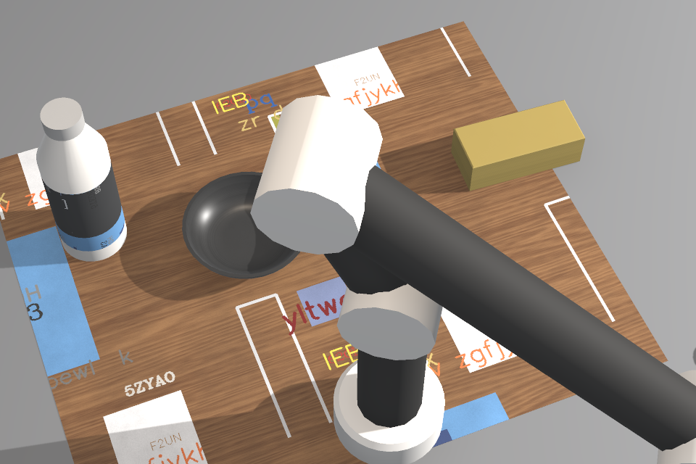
[request] In three-dimensional space, how far apart are the bottle at (80, 183) and the bowl at (231, 230)? In cm, please.
[reply] 15 centimeters.
[request] Judging from the image, how far is point (272, 118) from the block at (517, 145)? In cm, please.
[reply] 21 centimeters.
[request] What depth does the camera see the bottle at (80, 183) at? In cm, please.
[reply] 99 centimeters.
[request] depth from camera for the bowl at (231, 230)
In cm, please.
[reply] 109 centimeters.
[request] Estimate the camera's range to the block at (517, 145). In cm, please.
[reply] 110 centimeters.
[request] How far is point (287, 97) from where the picture was taken? In cm, please.
[reply] 117 centimeters.
[request] Point (443, 133) from point (287, 97), distance? In cm, please.
[reply] 14 centimeters.
[request] Measure how far point (49, 135) and point (35, 128) are from each other. In cm, please.
[reply] 20 centimeters.
